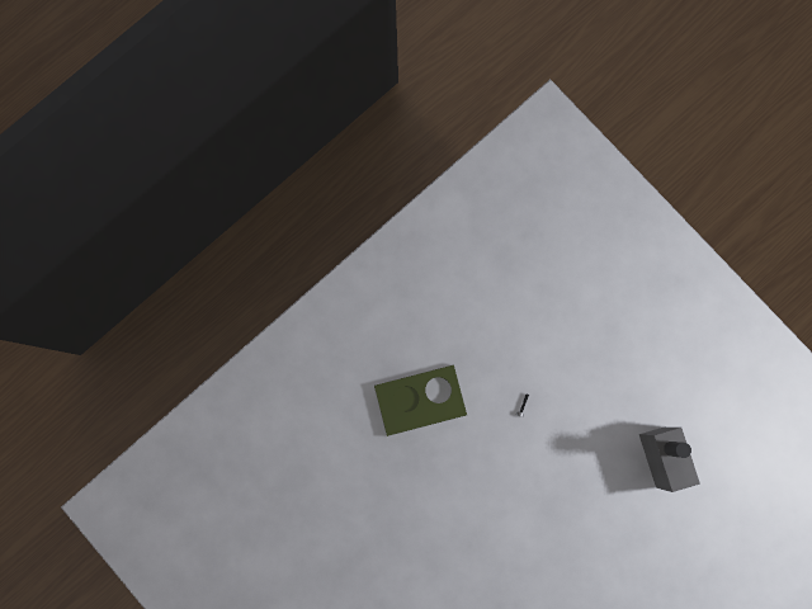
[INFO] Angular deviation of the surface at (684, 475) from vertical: 90°
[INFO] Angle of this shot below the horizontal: 83°
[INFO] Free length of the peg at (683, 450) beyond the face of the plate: 47 millimetres
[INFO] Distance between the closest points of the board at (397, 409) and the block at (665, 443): 210 millimetres
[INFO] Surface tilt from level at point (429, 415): 0°
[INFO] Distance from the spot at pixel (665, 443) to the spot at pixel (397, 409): 313 millimetres
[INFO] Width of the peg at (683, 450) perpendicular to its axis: 17 millimetres
